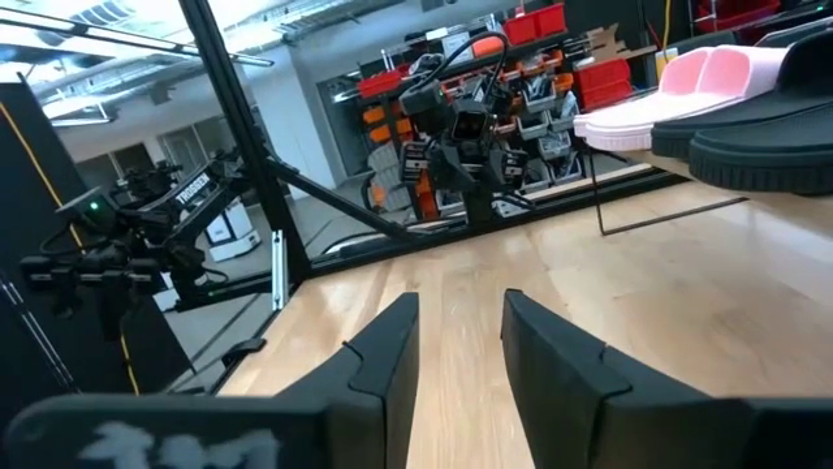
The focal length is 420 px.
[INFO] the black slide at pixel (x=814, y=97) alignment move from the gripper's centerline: 268 millimeters to the right, 45 millimeters up
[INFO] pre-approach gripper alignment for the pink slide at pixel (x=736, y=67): 277 millimeters to the right, 67 millimeters up
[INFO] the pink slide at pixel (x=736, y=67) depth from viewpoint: 378 millimeters
